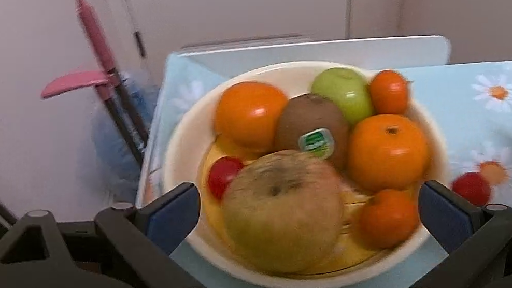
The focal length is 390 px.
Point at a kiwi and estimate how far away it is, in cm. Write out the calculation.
Pixel: (312, 125)
Edge pixels: (279, 117), (348, 138)
Size in the image = √((348 - 279)² + (138 - 117)²) = 72 px
Actual size ≈ 4.7 cm
Depth = focal length · actual size / size in the image = 390 · 4.7 / 72 = 25.5 cm
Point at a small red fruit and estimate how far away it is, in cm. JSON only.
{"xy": [470, 186], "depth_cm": 25.2}
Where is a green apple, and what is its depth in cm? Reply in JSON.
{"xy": [341, 85], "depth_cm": 28.6}
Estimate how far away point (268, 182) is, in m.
0.209
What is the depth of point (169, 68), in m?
0.312
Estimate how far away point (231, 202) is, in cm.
20.6
